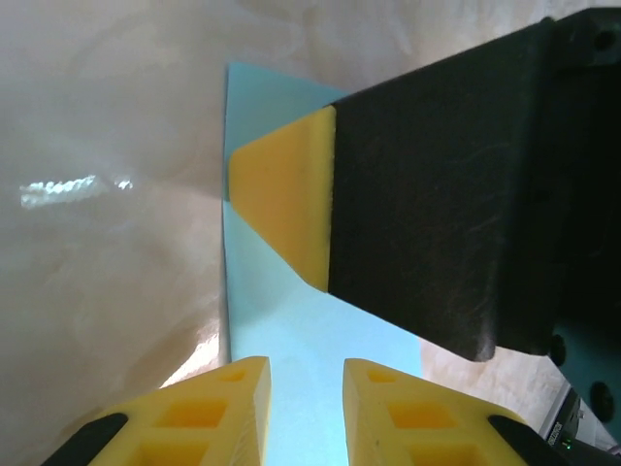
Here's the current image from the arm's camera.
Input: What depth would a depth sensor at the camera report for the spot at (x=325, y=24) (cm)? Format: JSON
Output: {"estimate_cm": 11.7}
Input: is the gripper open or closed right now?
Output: the gripper is open, with a gap between its two fingers.
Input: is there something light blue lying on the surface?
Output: yes, there's a flat light blue piece lying on it.
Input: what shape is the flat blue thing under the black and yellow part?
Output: roughly rectangular
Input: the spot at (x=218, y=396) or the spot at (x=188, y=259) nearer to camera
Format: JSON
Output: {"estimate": "spot at (x=218, y=396)"}
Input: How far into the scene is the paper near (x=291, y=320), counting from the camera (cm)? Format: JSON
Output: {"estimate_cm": 12.2}
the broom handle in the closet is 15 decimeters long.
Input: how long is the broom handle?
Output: the broom handle is 15 decimeters long.
